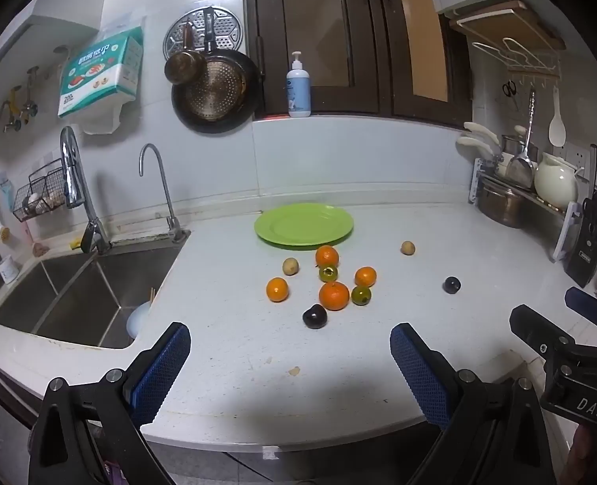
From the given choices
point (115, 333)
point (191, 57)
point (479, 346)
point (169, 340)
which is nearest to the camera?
point (169, 340)

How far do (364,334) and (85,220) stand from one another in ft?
2.908

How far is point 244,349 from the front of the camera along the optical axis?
0.265 metres

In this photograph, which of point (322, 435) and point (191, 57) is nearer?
point (322, 435)

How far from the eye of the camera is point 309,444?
0.545ft

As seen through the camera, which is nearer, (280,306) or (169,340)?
(169,340)

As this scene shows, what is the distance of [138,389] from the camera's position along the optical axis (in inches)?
2.22

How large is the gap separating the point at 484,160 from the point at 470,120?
0.558 ft

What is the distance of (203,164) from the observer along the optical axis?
0.583 m

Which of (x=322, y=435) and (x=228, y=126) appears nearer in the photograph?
(x=322, y=435)

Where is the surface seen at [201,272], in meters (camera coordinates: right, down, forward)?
(-0.174, 0.053, 0.412)

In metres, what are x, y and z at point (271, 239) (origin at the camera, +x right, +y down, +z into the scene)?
(-0.052, -0.006, 0.472)

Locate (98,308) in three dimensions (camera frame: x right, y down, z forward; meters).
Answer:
(-0.578, 0.182, 0.504)

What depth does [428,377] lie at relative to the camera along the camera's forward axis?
69 millimetres

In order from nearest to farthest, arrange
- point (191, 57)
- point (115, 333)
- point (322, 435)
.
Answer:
point (322, 435)
point (191, 57)
point (115, 333)

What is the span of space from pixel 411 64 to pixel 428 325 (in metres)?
0.740

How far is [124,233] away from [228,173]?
384 millimetres

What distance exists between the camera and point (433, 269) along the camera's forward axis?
38.5cm

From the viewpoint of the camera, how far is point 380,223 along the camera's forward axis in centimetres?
55.7

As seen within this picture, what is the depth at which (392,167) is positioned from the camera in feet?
2.102

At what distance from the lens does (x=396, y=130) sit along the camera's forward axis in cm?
58.8

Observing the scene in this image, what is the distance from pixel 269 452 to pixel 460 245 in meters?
0.520

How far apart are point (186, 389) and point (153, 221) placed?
21.90 inches
